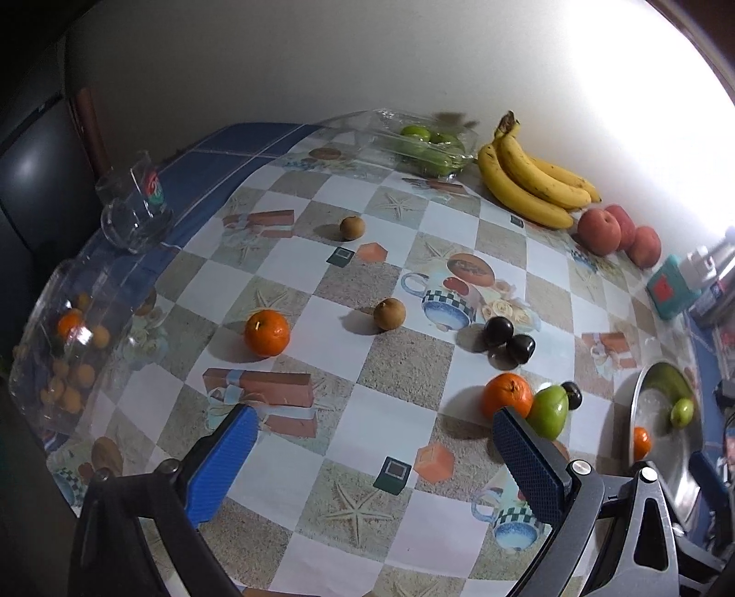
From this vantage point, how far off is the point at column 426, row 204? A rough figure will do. 33cm.
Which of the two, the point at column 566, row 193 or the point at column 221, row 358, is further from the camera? The point at column 566, row 193.
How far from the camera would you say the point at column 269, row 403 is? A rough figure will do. 20cm.
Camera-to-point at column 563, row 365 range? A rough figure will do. 23cm.
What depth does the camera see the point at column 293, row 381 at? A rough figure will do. 21cm.
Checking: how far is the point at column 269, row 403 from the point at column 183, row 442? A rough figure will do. 8cm.
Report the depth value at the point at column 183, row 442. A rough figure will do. 17cm.
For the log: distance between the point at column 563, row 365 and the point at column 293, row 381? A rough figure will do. 25cm.
